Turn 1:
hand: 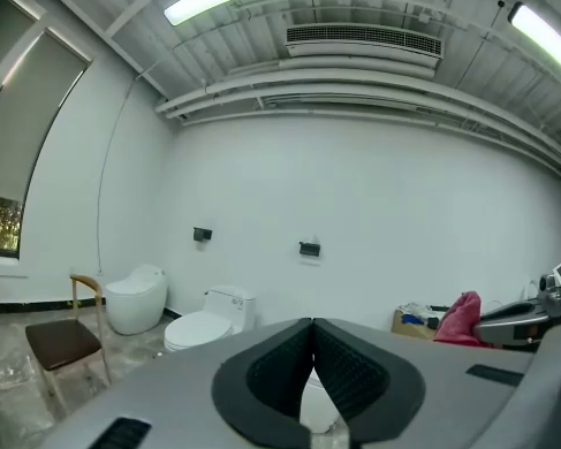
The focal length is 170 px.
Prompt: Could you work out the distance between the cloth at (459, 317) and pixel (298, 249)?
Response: ~1.35 m

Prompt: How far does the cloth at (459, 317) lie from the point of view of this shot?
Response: ~0.14 m

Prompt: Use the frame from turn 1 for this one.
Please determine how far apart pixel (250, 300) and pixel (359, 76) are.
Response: ~2.00 m

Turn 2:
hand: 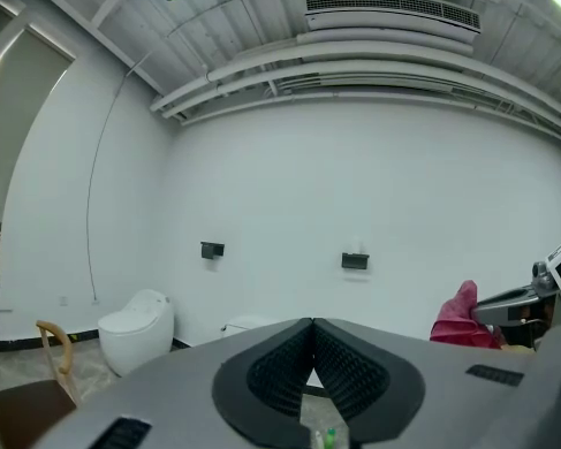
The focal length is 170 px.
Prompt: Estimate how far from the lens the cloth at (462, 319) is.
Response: ~0.14 m

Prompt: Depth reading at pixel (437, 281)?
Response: ~0.81 m

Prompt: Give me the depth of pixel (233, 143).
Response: ~1.62 m

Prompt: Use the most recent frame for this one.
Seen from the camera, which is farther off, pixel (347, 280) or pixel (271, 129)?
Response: pixel (271, 129)

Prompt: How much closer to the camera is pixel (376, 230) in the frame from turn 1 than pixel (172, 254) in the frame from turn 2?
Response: 0.33 m

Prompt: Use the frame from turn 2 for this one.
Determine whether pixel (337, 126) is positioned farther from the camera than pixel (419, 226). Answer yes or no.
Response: yes

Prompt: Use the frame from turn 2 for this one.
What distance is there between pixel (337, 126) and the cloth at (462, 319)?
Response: ~1.50 m

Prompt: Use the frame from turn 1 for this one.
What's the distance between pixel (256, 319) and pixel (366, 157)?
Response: ~1.83 m

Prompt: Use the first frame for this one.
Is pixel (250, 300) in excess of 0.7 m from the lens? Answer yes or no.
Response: yes

